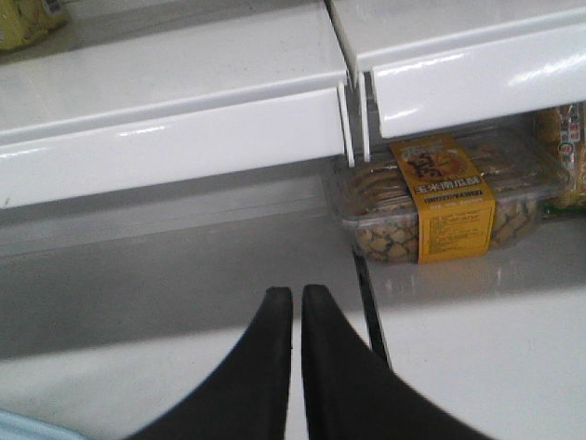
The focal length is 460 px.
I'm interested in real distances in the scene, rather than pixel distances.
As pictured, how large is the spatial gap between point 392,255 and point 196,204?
28.7 cm

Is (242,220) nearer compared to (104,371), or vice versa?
(104,371)

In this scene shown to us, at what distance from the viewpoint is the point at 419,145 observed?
1.797 feet

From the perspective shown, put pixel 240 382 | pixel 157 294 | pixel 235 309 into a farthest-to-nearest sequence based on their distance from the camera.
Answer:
pixel 157 294
pixel 235 309
pixel 240 382

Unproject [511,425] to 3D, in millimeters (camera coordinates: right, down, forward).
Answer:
(168, 159, 362)

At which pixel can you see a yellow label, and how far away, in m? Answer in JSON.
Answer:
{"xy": [444, 196], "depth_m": 0.457}

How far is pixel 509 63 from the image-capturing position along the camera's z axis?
0.568 ft

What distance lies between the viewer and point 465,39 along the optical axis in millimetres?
175

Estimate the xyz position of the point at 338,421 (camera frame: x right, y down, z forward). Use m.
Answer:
(0.006, 0.027, 0.063)

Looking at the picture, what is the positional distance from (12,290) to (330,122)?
61.1 centimetres

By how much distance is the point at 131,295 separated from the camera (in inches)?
22.76

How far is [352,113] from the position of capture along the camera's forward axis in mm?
200

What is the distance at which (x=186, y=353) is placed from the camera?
0.486 meters

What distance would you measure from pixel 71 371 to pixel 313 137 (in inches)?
17.10

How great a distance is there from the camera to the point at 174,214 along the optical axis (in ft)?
2.154

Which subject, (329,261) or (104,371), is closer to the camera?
(104,371)

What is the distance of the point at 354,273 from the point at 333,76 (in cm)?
36.5

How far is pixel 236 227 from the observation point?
2.127ft
